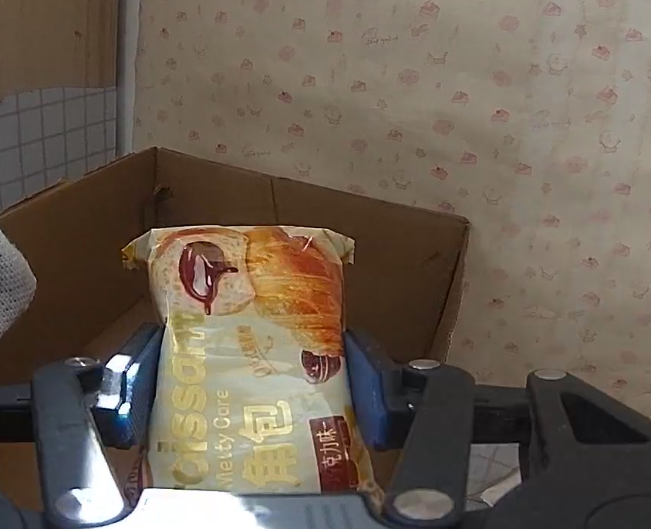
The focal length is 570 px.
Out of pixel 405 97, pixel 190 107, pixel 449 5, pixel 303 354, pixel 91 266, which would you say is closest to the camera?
pixel 303 354

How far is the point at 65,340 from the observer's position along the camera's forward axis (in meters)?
0.35

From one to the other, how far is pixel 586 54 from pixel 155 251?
257mm

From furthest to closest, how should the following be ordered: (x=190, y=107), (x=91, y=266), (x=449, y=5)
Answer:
(x=190, y=107), (x=91, y=266), (x=449, y=5)

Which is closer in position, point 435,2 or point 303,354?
point 303,354

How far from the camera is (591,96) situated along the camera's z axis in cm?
28.8

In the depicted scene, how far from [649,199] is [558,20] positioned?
11.3 cm

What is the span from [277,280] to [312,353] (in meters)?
0.02

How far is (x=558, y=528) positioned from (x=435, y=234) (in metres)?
0.31

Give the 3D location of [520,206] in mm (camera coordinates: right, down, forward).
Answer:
(118, -33, 334)

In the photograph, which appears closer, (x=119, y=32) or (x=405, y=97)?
(x=405, y=97)

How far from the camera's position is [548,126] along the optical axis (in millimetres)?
306

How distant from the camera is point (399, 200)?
36.9cm

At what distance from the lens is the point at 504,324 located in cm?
37.1

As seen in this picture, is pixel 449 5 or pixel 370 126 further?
pixel 370 126

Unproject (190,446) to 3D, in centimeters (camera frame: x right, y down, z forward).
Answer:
(-2.8, 3.9, 11.6)

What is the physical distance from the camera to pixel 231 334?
5.23 inches

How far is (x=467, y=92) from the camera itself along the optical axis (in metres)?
0.32

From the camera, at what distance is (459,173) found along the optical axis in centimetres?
34.3

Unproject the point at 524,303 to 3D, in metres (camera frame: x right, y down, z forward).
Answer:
(0.129, 0.027, 0.358)

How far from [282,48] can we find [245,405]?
0.29 meters

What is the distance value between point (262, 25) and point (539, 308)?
10.19 inches

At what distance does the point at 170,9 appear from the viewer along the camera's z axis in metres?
0.38
